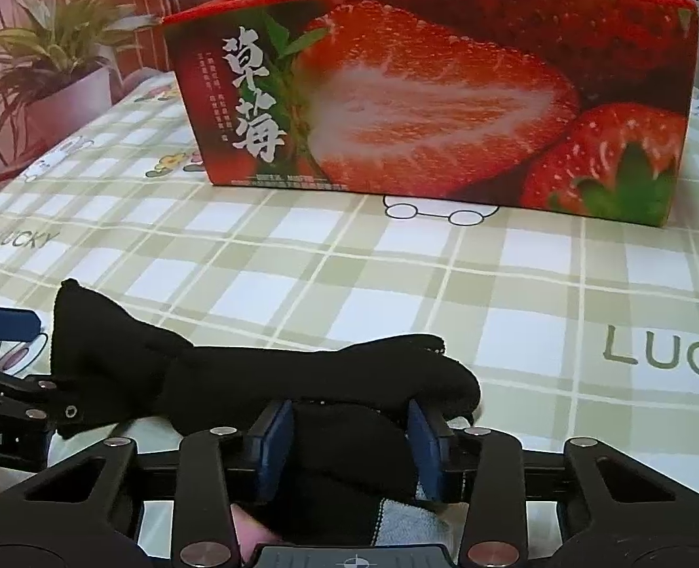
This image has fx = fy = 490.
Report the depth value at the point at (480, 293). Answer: Around 225 mm.
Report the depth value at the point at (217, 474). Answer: Around 79 mm.
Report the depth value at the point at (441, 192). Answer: Around 284 mm.
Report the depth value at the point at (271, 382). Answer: Around 170 mm.
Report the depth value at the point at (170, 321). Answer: Around 244 mm.
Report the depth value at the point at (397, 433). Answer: Around 143 mm.
